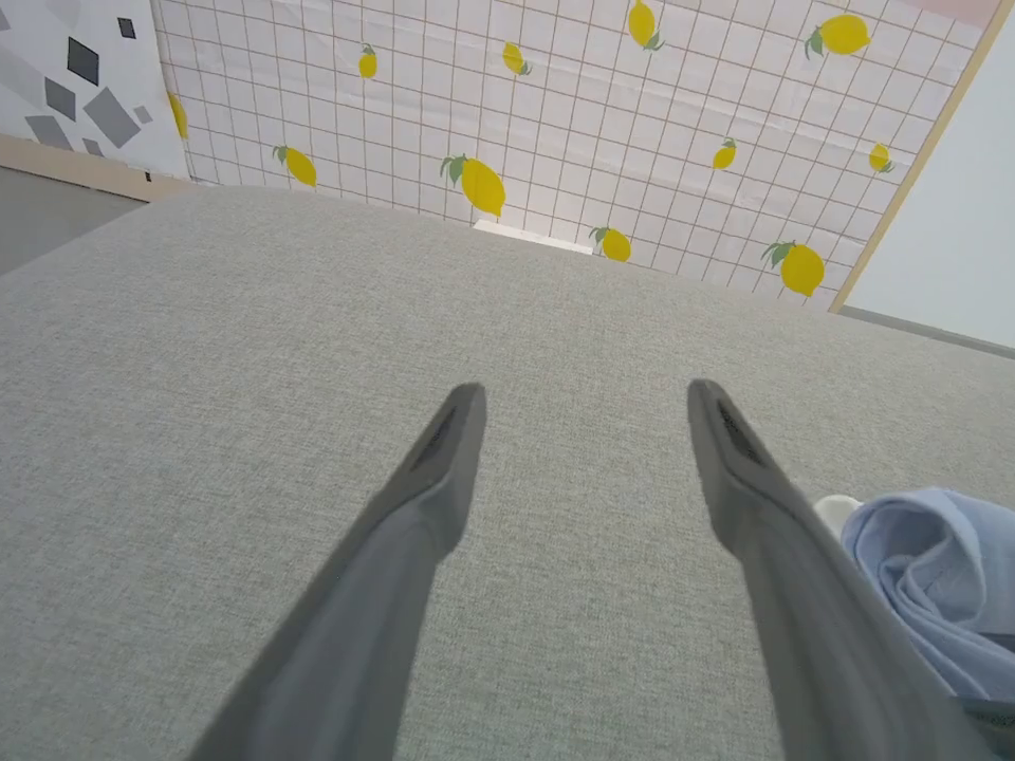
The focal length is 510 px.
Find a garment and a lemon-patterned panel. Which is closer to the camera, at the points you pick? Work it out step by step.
Garment: at (962, 560), depth ≈ 19.7 cm
Lemon-patterned panel: at (529, 107), depth ≈ 80.8 cm
Compare the depths: 19.7 < 80.8
Closer to the camera: garment
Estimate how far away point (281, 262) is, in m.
0.33
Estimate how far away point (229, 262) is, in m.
0.32
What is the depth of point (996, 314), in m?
1.10
